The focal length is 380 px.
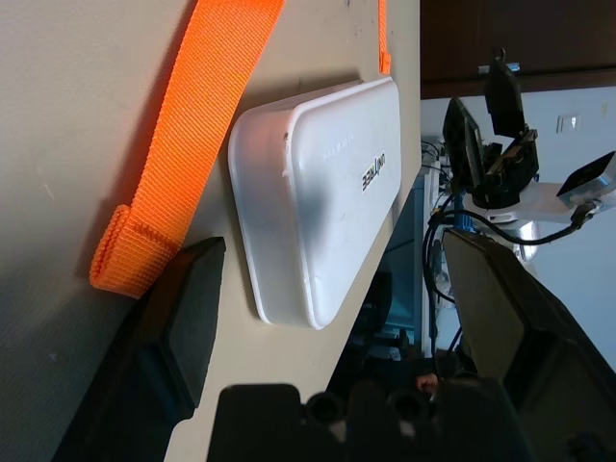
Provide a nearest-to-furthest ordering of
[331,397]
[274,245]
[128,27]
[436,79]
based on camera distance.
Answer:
[331,397], [128,27], [274,245], [436,79]

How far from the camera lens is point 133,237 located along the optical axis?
9.5 cm

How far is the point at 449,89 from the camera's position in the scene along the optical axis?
2031 mm

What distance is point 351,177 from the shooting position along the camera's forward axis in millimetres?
181

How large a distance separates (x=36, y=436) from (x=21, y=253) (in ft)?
0.13

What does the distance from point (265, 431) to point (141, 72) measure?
0.09m

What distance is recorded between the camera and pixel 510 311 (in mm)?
82

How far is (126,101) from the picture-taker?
3.60 inches

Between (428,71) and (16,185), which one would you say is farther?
(428,71)

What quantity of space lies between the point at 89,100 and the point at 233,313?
3.65 inches

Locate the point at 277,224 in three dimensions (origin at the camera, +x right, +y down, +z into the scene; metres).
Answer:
(-0.011, -0.003, 0.137)

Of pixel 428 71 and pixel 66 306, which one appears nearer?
pixel 66 306

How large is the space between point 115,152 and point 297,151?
0.185ft

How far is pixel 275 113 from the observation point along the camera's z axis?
13.3 centimetres

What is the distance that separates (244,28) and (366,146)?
0.09 meters

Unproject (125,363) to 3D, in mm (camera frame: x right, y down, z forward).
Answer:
(-34, 24, 70)

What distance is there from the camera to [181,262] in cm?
10.3

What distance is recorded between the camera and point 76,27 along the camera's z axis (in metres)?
0.08

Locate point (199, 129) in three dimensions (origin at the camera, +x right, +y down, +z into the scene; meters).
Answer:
(-0.032, -0.030, 0.112)

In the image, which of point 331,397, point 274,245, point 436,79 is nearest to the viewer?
point 331,397

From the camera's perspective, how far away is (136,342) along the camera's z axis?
0.07 metres

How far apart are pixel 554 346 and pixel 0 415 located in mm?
108

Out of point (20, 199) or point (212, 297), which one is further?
point (212, 297)
